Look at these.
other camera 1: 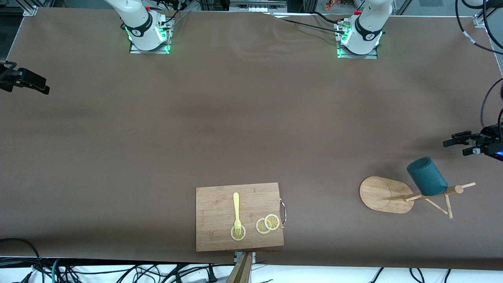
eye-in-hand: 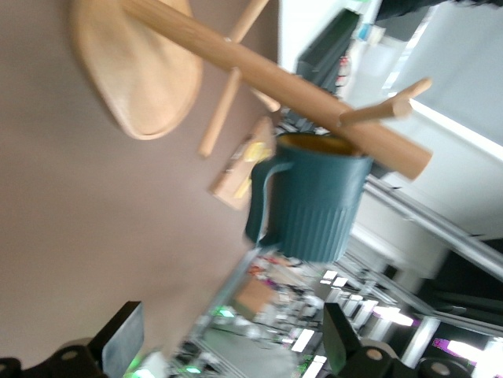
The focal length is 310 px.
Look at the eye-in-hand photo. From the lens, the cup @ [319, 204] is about 22.4 cm away.
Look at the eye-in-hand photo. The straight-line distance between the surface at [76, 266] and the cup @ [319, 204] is 39.9 cm.
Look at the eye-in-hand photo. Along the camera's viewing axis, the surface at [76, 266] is 45.0 cm out.
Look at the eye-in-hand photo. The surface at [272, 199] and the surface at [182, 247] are 63.5 cm apart.
